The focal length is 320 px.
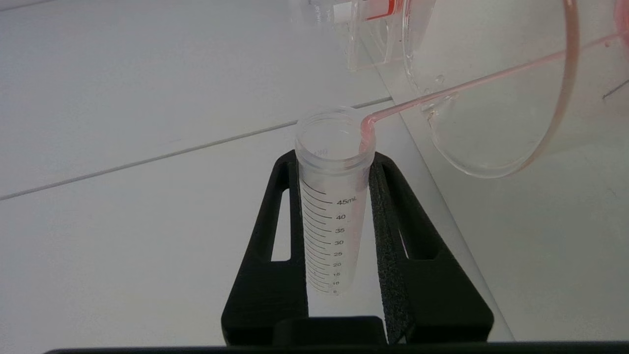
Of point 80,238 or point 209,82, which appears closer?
point 80,238

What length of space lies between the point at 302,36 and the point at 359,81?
0.396 ft

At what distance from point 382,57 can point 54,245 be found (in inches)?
16.94

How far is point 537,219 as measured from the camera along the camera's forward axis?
0.815 ft

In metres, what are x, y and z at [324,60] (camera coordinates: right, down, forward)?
(0.019, -0.164, 0.458)

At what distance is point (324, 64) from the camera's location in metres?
0.455

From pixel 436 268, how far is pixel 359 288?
27.0cm

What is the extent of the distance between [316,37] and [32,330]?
0.502 m

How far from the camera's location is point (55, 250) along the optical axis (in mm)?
367

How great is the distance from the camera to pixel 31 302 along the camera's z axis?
347 mm

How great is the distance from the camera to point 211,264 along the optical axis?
1.137 ft

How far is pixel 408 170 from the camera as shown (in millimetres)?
384

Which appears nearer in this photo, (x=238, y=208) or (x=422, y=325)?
(x=422, y=325)

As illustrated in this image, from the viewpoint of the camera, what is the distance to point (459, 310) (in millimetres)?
66

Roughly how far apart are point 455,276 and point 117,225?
400 millimetres

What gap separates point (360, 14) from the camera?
0.270 meters

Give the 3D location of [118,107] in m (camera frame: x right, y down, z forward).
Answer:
(-0.272, -0.095, 0.443)

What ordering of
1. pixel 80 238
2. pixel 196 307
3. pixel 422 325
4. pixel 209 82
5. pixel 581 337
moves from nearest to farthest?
pixel 422 325, pixel 581 337, pixel 196 307, pixel 80 238, pixel 209 82

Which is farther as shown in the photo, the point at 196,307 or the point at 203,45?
the point at 203,45

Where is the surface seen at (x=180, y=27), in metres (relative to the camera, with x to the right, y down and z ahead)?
(-0.209, -0.234, 0.501)

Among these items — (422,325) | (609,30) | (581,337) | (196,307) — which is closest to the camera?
(422,325)

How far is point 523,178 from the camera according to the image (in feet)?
0.828
